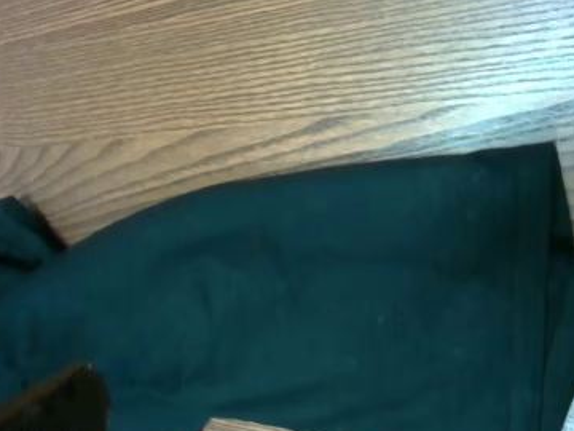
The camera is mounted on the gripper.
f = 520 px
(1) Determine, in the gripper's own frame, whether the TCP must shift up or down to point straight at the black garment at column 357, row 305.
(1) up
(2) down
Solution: 2
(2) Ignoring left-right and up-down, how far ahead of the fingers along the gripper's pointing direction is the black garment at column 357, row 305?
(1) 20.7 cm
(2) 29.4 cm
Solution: 1
